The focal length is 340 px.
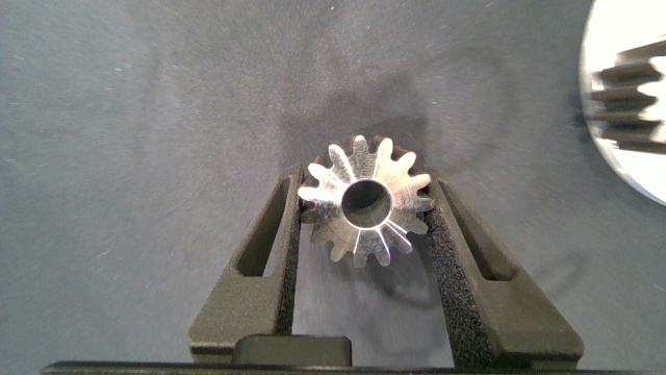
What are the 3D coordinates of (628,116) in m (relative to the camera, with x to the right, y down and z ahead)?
(0.102, -0.025, 0.116)

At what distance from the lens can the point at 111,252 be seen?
156mm

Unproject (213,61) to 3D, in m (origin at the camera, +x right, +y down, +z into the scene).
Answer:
(-0.049, -0.052, 0.139)

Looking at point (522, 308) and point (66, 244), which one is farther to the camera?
point (66, 244)

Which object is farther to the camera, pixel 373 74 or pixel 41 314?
pixel 41 314

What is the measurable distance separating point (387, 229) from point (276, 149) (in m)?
0.06

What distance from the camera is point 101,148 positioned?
0.15 m

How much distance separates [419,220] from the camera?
0.357 ft

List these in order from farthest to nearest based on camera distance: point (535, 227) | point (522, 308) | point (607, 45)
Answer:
point (535, 227) → point (607, 45) → point (522, 308)

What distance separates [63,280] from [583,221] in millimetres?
241

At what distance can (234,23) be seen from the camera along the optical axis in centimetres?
13.6

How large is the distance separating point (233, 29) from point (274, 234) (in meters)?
0.09

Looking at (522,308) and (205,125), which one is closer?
(522,308)

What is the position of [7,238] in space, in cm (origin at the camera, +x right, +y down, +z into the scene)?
(-15.1, 2.4, 15.6)

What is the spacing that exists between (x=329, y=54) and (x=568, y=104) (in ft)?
0.33

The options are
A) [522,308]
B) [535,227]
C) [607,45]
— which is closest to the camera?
[522,308]

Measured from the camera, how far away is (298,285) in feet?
0.52

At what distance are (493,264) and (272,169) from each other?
95 millimetres

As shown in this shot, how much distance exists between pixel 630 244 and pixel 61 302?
10.47 inches

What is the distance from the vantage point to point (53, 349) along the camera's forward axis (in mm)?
166

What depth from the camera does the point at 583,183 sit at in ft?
0.48

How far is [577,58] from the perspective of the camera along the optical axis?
0.444 ft

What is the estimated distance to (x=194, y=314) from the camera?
160mm
